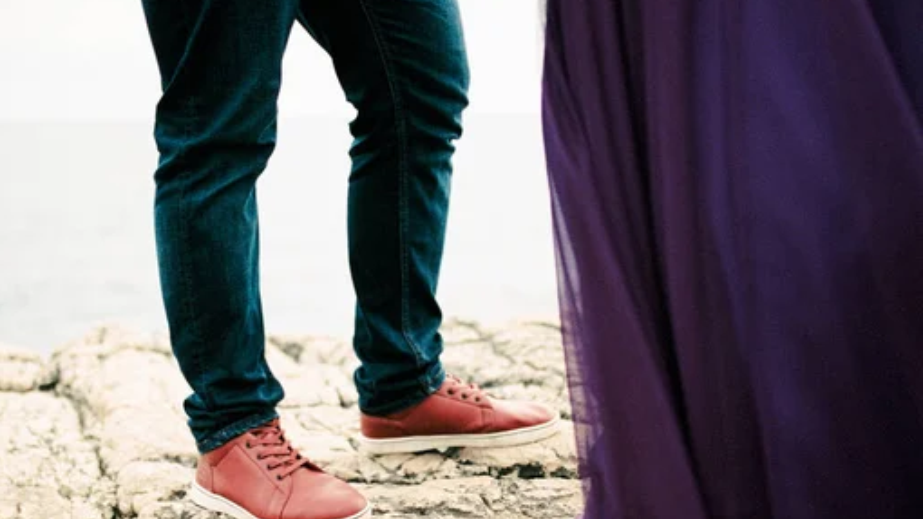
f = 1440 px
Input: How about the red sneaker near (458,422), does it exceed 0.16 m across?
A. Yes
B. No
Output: B.
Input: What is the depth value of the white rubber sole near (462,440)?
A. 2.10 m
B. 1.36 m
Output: A.
